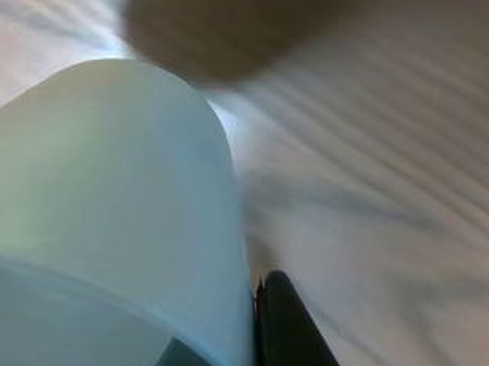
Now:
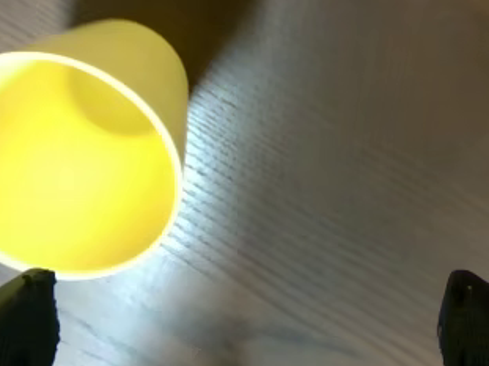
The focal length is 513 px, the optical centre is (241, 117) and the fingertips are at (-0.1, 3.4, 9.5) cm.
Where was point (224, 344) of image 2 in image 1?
[249, 214]
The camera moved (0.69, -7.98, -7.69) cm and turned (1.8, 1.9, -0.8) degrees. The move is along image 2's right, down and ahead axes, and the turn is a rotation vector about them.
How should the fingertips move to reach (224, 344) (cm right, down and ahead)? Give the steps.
In image 1: (249, 214)
Lens distortion: small
Without the rotation = (249, 214) rotated by (-1.8, -1.9, 0.8) degrees = (231, 231)
Parallax in y = 231 - 344 = -113 px
Pixels from centre = 231 - 117 = 114 px
Depth = (focal length * move down - pixels from centre * move ahead) / parallax = (513 * (-7.98) - 114 * (-7.69)) / (-113) = (-4093.74 - (-876.66)) / (-113) = -3217.08 / (-113) = 28.5 cm
Right of the camera = (x - centre x) * depth / focal length = (224 - 241) * 28.5 / 513 = -0.9 cm
Down from the camera = (y - centre y) * depth / focal length = (344 - 117) * 28.5 / 513 = 12.6 cm
Offset = (right, down, depth) - fingertips = (-0.9, 12.6, 28.5) - (-0.1, 3.4, 9.5) = (-0.8, 9.2, 19.0) cm
If I closed now, would that point be between the fingertips? no
